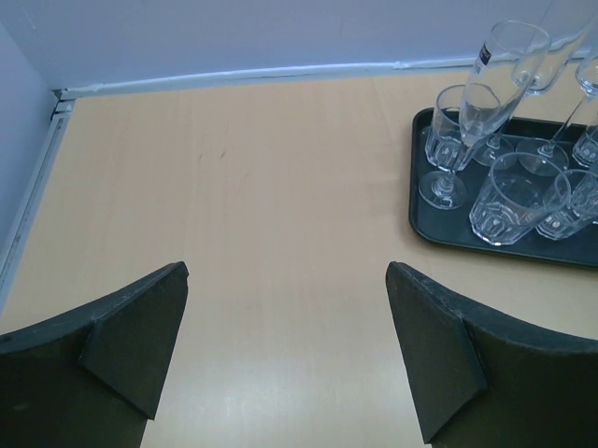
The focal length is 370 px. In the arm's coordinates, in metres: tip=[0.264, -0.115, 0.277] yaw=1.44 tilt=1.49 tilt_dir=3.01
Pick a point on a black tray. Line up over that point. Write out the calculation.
Black tray: pixel (445, 228)
Where the gripper would land: (298, 393)
Offset right in the picture ≈ 0.188 m
Offset up in the picture ≈ 0.192 m
Picture right, in the arm's axes = (cos(yaw), sin(yaw)) = (cos(1.44), sin(1.44)) = (0.130, 0.991)
Picture up, in the arm's axes = (-sin(yaw), cos(yaw)) = (-0.991, 0.130)
Move = offset right × picture right + offset up × picture up = 0.188 × (0.130, 0.991) + 0.192 × (-0.991, 0.130) = (-0.166, 0.211) m
Goal = tip + move = (0.264, -0.115) + (-0.166, 0.211) = (0.098, 0.096) m
Length of the move = √((-0.166)² + 0.211²) = 0.268 m
Lined up to begin with (within 0.02 m)? 0.268 ≥ 0.02, so no
